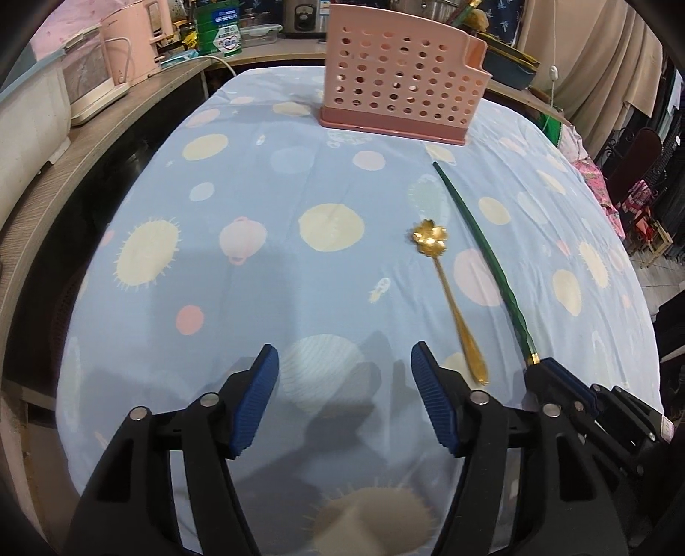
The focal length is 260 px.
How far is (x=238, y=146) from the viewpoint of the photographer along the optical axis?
0.23 m

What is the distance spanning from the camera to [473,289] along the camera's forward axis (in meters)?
0.17

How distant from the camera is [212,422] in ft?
0.21

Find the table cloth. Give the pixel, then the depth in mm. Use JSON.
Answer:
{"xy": [257, 278], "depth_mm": 158}

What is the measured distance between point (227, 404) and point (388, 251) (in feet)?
0.46

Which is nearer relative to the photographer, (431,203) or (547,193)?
(431,203)

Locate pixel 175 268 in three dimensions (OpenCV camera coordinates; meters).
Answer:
(-0.116, -0.006, 0.156)

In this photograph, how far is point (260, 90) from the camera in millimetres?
310

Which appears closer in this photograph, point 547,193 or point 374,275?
point 374,275

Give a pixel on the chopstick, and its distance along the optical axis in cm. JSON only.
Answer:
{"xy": [484, 252], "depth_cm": 18.6}

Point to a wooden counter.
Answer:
(64, 171)

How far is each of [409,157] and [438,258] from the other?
0.12 m

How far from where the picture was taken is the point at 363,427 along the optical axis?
0.396ft

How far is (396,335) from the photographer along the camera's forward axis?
0.15 m

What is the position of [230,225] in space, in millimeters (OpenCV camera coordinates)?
(-82, -38, 178)

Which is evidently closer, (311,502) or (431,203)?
(311,502)

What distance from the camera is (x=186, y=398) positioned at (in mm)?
117

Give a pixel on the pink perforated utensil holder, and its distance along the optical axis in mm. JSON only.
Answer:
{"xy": [403, 77], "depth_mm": 205}

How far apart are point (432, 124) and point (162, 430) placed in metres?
0.34

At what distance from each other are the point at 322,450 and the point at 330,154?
9.25 inches

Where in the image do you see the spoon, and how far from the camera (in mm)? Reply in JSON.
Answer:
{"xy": [450, 295], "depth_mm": 165}

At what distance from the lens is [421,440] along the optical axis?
118 millimetres
